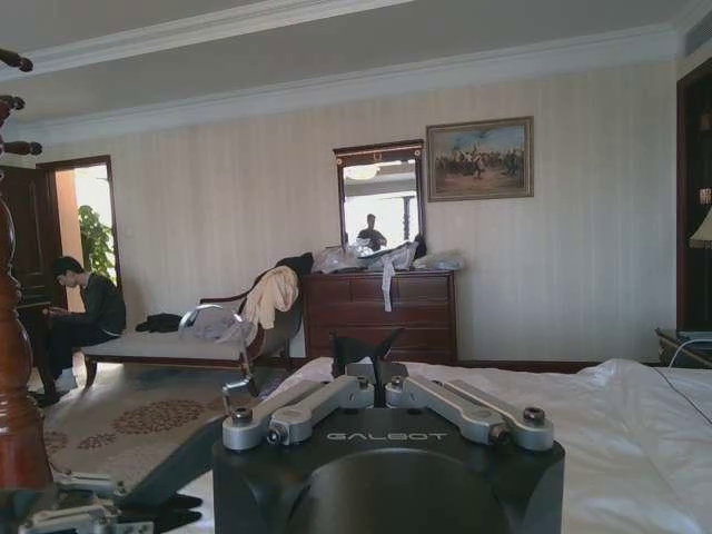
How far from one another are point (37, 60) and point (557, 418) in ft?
13.29

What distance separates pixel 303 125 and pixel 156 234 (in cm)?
184.1

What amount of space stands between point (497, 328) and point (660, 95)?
6.775ft

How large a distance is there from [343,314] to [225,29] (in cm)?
213.0

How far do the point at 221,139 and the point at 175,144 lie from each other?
1.679 ft

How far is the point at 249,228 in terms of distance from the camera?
404.2 centimetres

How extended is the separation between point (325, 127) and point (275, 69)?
613 mm

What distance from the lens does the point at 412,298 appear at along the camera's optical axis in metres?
3.20

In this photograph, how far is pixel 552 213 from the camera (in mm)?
3356

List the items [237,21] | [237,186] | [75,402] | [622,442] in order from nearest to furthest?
[622,442] → [237,21] → [75,402] → [237,186]

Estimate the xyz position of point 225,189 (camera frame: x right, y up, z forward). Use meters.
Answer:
(-1.174, 0.759, 4.076)

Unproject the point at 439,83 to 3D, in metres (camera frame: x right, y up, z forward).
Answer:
(0.718, 1.504, 3.491)

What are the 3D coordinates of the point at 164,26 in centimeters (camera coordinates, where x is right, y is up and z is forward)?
(-125.8, 165.1, 290.9)

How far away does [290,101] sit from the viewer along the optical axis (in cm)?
383.4

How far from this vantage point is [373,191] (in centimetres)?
365.7

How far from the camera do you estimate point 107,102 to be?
13.104 feet

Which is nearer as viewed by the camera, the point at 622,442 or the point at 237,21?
the point at 622,442

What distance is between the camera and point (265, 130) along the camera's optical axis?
3920 mm

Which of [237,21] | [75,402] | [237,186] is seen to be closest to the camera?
[237,21]

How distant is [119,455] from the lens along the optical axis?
96.03 inches

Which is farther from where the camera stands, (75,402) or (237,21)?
(75,402)

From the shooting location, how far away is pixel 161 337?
3.79 m

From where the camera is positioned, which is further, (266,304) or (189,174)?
(189,174)
